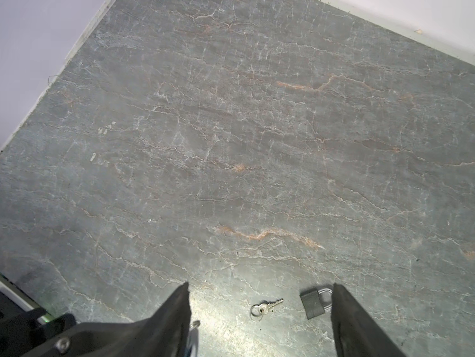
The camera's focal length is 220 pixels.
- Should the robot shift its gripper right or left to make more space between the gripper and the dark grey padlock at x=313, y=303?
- left
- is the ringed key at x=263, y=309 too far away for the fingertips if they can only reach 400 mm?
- no
